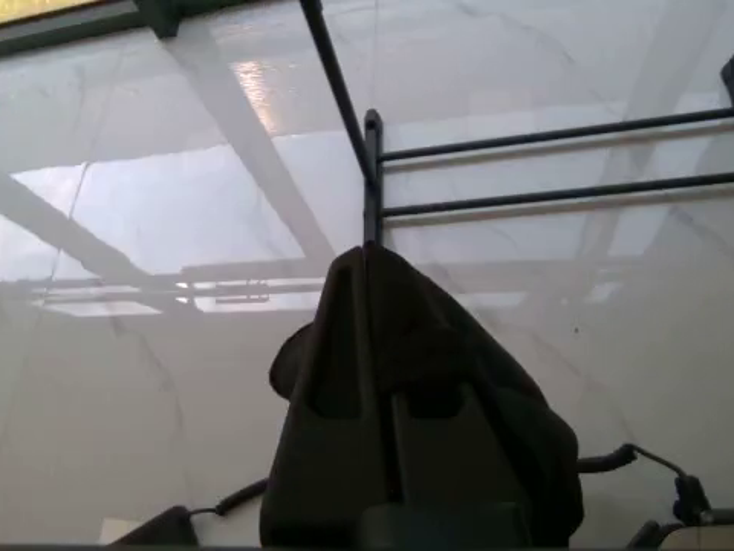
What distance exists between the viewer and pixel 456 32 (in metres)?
1.155

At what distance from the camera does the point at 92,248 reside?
1.116 m

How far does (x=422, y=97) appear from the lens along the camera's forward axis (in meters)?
1.104

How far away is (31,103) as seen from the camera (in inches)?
52.42

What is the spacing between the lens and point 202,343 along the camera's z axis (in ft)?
3.243

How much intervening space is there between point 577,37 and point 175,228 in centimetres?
95.9

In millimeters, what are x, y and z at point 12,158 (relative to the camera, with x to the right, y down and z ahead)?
(-957, -317, 1262)

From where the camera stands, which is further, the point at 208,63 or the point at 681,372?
the point at 208,63

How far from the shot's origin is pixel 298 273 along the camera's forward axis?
1010 millimetres

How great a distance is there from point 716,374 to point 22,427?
127.1 centimetres

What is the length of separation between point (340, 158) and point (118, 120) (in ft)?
2.040

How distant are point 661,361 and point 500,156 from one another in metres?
0.462

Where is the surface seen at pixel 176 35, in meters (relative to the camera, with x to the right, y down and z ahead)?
(-0.527, -0.663, 1.336)

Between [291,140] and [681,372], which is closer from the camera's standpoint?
[681,372]

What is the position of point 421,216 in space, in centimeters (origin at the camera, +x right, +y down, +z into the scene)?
(10.4, -11.6, 100.4)

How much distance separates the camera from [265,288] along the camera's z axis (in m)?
1.010

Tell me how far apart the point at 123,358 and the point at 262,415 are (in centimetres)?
34.0

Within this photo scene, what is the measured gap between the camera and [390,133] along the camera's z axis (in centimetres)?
108.5

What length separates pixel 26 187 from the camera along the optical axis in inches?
47.93

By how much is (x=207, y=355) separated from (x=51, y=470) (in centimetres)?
38.8
